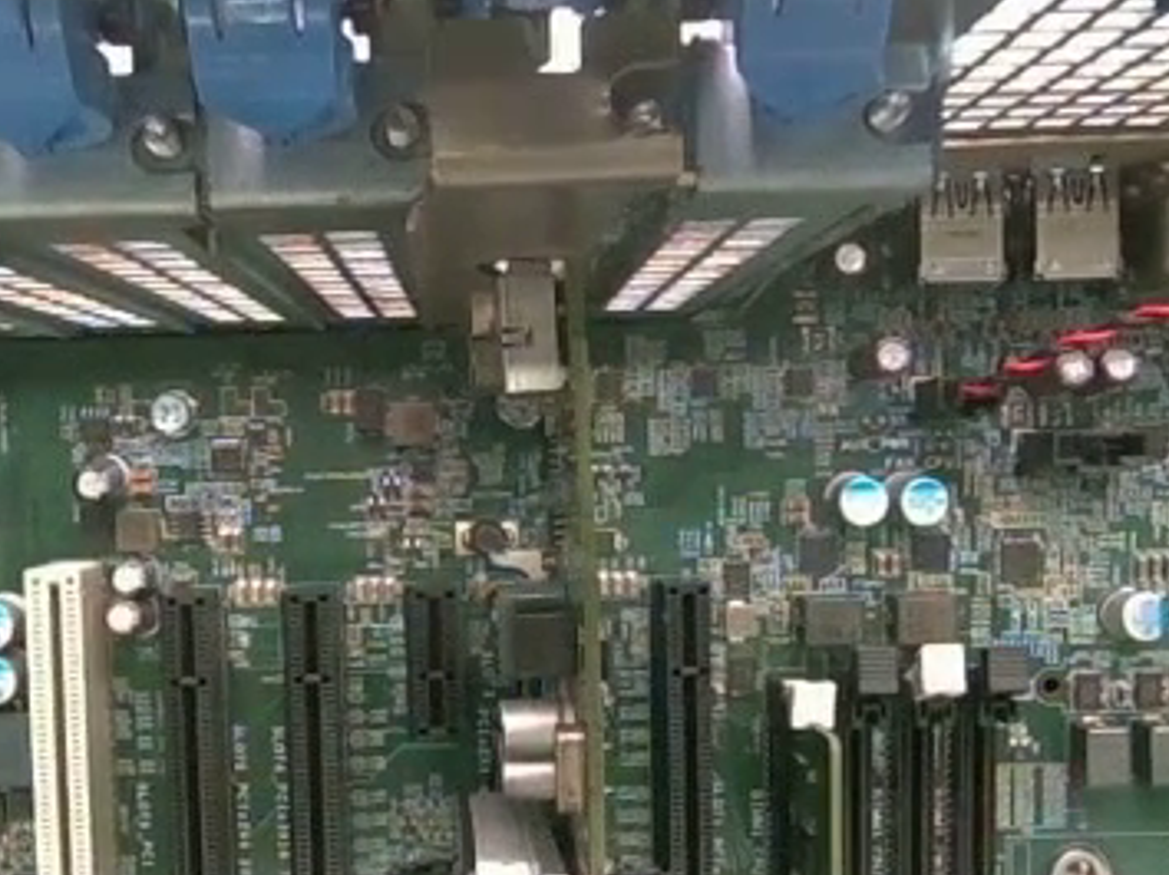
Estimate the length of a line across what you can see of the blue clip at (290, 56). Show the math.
Real size ≈ 1.2 cm
Edges: (192, 64), (350, 52)
Size in pixels = √((350 - 192)² + (64 - 52)²) = 158 px
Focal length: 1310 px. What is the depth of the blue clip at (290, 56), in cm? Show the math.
Depth = focal length × real size / size in pixels = 1310 × 1.2 / 158 = 9.9 cm
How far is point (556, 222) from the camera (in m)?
0.129
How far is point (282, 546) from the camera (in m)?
0.220
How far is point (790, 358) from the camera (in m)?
0.216
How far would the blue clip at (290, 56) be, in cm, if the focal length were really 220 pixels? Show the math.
Depth = focal length × real size / size in pixels = 220 × 1.2 / 158 = 1.7 cm
